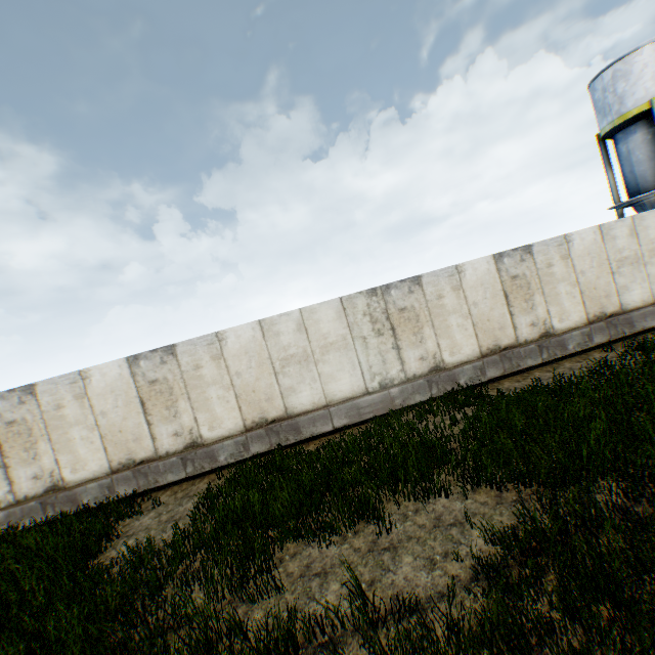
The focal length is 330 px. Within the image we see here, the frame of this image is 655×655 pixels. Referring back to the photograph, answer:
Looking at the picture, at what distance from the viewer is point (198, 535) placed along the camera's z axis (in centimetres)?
601

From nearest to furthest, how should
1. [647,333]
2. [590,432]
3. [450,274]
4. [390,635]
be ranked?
[390,635], [590,432], [450,274], [647,333]

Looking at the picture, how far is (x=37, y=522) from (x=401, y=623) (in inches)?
375

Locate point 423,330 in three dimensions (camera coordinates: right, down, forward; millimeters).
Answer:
(2858, 76, 9781)

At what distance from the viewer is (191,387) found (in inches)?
358

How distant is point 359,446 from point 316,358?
291cm

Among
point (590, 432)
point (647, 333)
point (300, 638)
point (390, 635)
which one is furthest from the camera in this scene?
point (647, 333)

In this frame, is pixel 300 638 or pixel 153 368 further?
pixel 153 368

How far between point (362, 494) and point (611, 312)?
33.8ft

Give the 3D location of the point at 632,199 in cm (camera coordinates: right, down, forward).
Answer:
(1777, -747, 1905)

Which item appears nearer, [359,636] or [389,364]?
[359,636]

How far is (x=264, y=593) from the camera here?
13.8 ft

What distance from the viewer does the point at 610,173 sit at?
20547 mm

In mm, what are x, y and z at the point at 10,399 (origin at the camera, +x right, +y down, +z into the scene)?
(-8334, 1898, 8617)

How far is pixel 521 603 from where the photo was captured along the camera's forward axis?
3.13 m

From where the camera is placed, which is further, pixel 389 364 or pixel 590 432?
pixel 389 364

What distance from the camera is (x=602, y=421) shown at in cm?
584

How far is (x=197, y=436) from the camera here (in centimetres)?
910

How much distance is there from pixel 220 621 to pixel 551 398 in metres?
7.47

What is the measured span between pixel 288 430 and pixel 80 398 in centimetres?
563

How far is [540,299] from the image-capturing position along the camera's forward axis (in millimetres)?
10172

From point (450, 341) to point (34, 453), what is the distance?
11908 mm

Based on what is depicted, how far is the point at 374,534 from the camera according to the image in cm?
490
